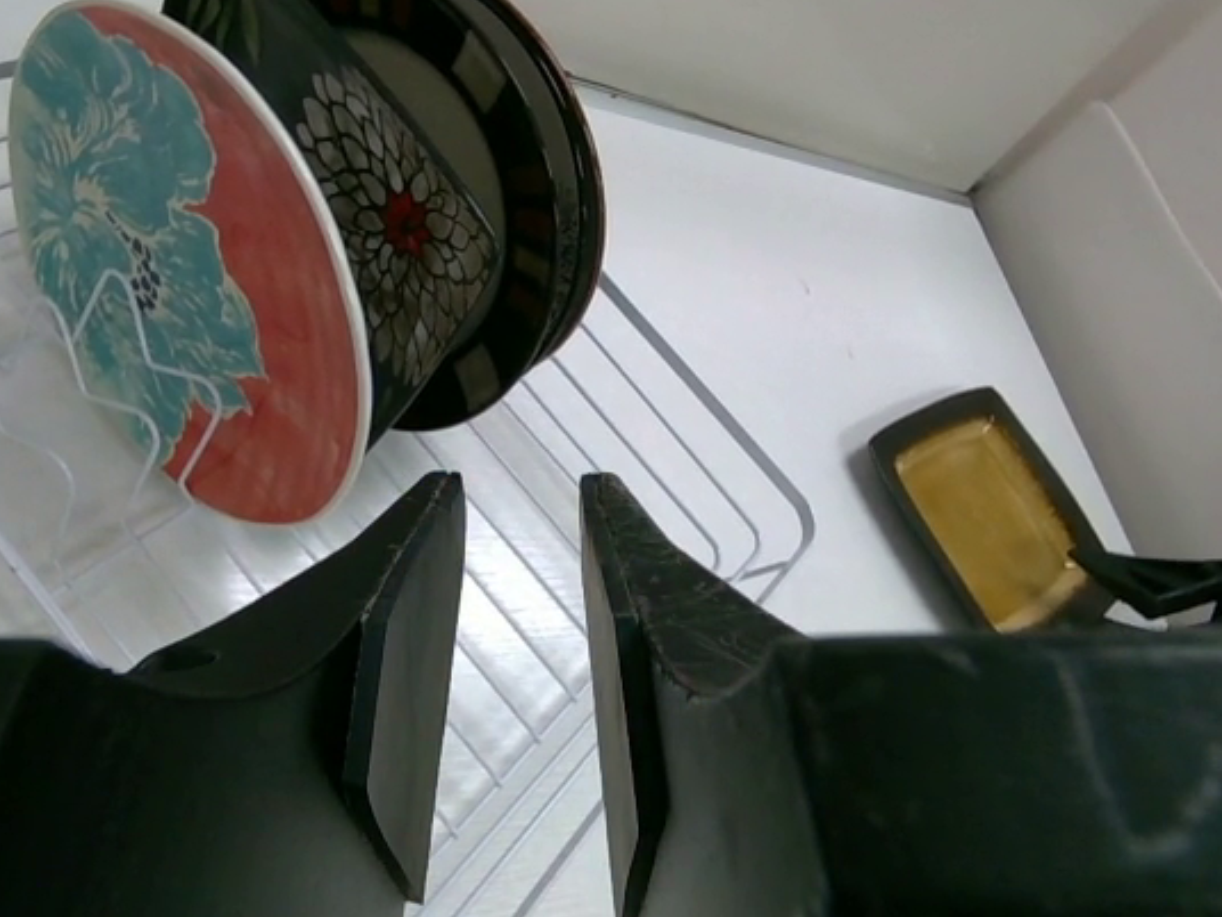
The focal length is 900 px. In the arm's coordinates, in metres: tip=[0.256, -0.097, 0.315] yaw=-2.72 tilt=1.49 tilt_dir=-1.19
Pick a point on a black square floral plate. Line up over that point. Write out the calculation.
Black square floral plate: at (400, 217)
Going straight down, the gripper lands at: (232, 786)
Offset right in the picture ≈ 0.007 m
Offset up in the picture ≈ 0.189 m
Picture right, in the arm's axes = (cos(yaw), sin(yaw)) = (cos(-2.72), sin(-2.72)) = (-0.912, -0.409)
Picture up, in the arm's axes = (-sin(yaw), cos(yaw)) = (0.409, -0.912)
Move = offset right × picture right + offset up × picture up = 0.007 × (-0.912, -0.409) + 0.189 × (0.409, -0.912) = (0.071, -0.175) m
Goal = tip + move = (0.256, -0.097) + (0.071, -0.175) = (0.327, -0.272) m
Distance to move = √(0.071² + (-0.175)²) = 0.189 m
Lined up to begin with (within 0.02 m)? 0.189 ≥ 0.02, so no
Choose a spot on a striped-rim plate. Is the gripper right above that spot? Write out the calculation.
Striped-rim plate: at (530, 172)
Going straight down, the gripper lands at: (232, 786)
Offset right in the picture ≈ 0.050 m
Offset up in the picture ≈ 0.204 m
Picture right, in the arm's axes = (cos(yaw), sin(yaw)) = (cos(-2.72), sin(-2.72)) = (-0.912, -0.409)
Picture up, in the arm's axes = (-sin(yaw), cos(yaw)) = (0.409, -0.912)
Move = offset right × picture right + offset up × picture up = 0.050 × (-0.912, -0.409) + 0.204 × (0.409, -0.912) = (0.038, -0.206) m
Goal = tip + move = (0.256, -0.097) + (0.038, -0.206) = (0.294, -0.303) m
Distance to move = √(0.038² + (-0.206)²) = 0.209 m
Lined up (within 0.02 m)? 0.209 ≥ 0.02, so no
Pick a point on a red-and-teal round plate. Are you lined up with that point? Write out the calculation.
Red-and-teal round plate: at (183, 263)
Going straight down, the gripper lands at: (232, 786)
Offset right in the picture ≈ -0.069 m
Offset up in the picture ≈ 0.173 m
Picture right, in the arm's axes = (cos(yaw), sin(yaw)) = (cos(-2.72), sin(-2.72)) = (-0.912, -0.409)
Picture up, in the arm's axes = (-sin(yaw), cos(yaw)) = (0.409, -0.912)
Move = offset right × picture right + offset up × picture up = -0.069 × (-0.912, -0.409) + 0.173 × (0.409, -0.912) = (0.134, -0.130) m
Goal = tip + move = (0.256, -0.097) + (0.134, -0.130) = (0.390, -0.227) m
Distance to move = √(0.134² + (-0.130)²) = 0.187 m
Lined up (within 0.02 m)? 0.187 ≥ 0.02, so no
